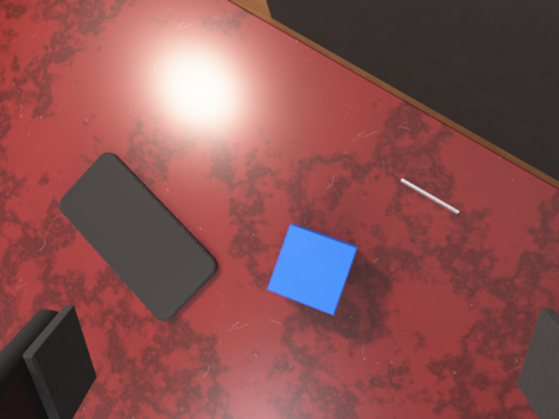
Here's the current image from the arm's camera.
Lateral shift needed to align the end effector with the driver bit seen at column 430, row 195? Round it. 0.11 meters right
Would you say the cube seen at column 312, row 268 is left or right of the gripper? right
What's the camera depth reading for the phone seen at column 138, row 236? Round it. 0.36 meters
